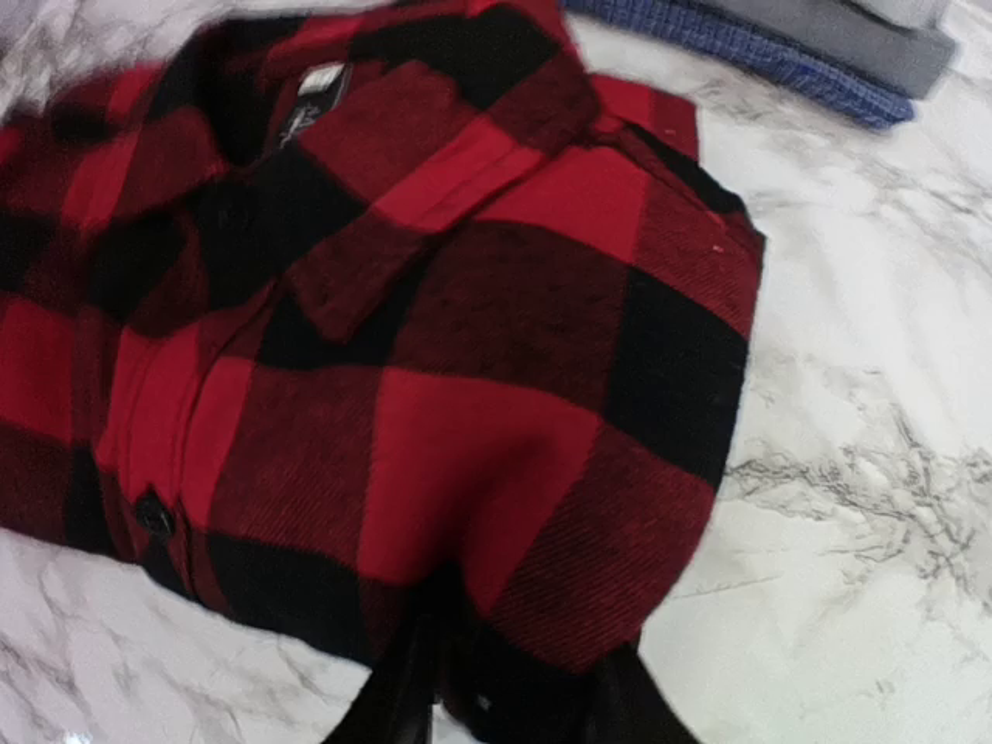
Does the blue plaid shirt seen at (x=693, y=27) have to move farther from or closer to the camera to get to the red check shirt seen at (x=377, y=349)? Answer in JSON.
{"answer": "closer"}
Horizontally in the frame, is the red check shirt seen at (x=377, y=349) to the right or left of the hand? Answer in JSON.
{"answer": "left"}
Centring the blue plaid shirt seen at (x=693, y=27) horizontally in the frame: does it need to travel right or left? Answer in JSON.
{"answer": "left"}
Which direction on screen, down or up, brings the blue plaid shirt seen at (x=693, y=27) to the red check shirt seen at (x=377, y=349)? Answer in JSON.
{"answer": "down"}
